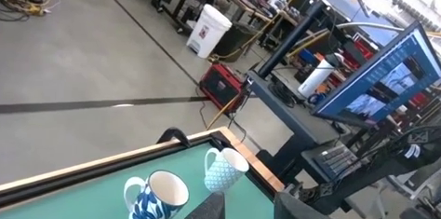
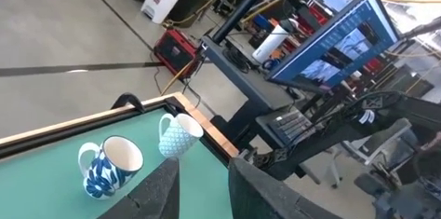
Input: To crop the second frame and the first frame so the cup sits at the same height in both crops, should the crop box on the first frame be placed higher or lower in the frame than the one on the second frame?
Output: lower
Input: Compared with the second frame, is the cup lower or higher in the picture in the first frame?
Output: lower
